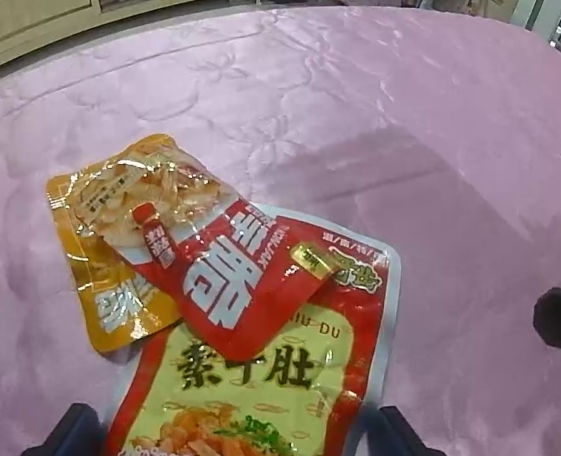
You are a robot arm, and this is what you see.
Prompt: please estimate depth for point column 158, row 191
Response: 0.129 m

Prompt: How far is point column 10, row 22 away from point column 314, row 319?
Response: 1.276 m

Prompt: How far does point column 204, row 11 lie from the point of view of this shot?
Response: 1.164 m

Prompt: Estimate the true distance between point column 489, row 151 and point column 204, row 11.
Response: 1.267 m

